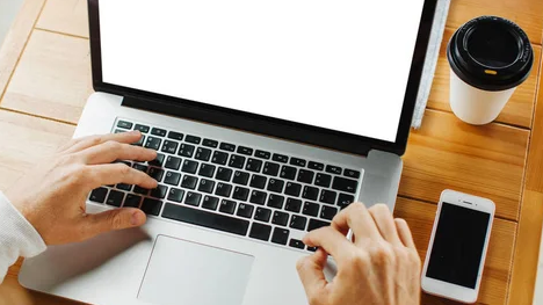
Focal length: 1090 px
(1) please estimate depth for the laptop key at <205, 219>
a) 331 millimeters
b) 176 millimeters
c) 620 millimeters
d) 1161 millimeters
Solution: d
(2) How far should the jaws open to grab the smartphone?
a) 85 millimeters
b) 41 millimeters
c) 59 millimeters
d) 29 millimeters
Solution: c
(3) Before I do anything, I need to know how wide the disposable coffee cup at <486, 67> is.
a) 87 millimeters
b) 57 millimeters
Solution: a
